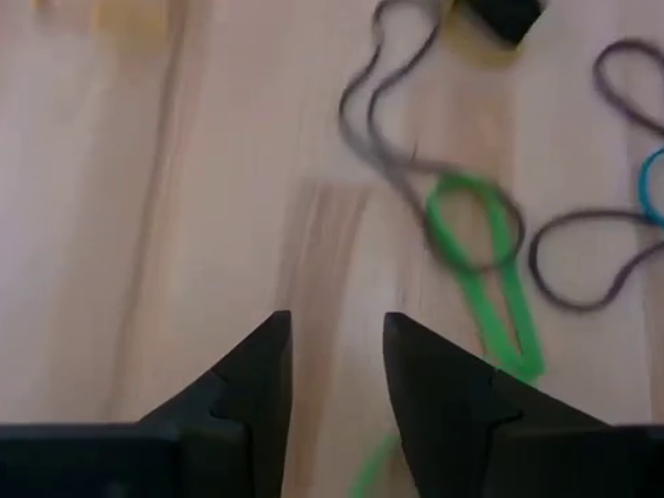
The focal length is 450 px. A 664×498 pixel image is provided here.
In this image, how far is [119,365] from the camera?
0.157 metres

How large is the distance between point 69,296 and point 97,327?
0.017 m

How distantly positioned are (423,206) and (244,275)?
2.89 inches

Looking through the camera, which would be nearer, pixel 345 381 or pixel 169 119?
pixel 345 381

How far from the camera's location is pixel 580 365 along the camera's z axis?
0.523ft

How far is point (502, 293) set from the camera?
0.166 metres

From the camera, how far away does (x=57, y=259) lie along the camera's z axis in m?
0.167

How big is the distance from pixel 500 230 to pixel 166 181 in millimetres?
131

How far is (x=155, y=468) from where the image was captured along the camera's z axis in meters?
0.034

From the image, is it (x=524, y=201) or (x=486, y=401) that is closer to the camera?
(x=486, y=401)

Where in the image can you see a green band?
(482, 263)

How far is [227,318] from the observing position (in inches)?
6.38

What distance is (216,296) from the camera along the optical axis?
16.4 cm

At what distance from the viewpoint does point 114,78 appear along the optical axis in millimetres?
189

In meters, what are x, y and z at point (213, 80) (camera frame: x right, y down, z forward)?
(-0.051, -0.072, 0.189)

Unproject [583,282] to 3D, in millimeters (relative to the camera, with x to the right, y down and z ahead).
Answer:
(90, 12, 167)

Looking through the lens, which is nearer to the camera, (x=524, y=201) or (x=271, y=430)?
(x=271, y=430)
